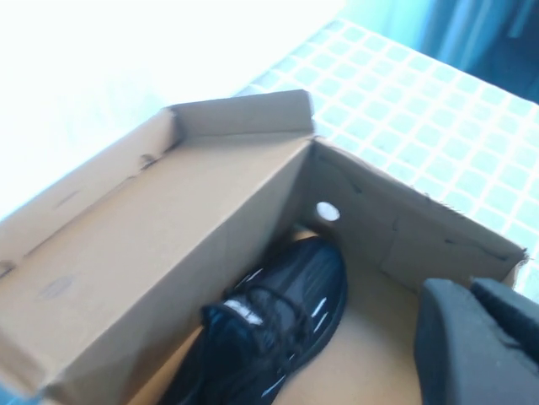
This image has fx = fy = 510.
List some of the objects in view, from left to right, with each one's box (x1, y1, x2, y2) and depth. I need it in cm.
- brown cardboard shoebox: [0, 90, 525, 405], 39.9 cm
- black shoe: [159, 236, 347, 405], 42.1 cm

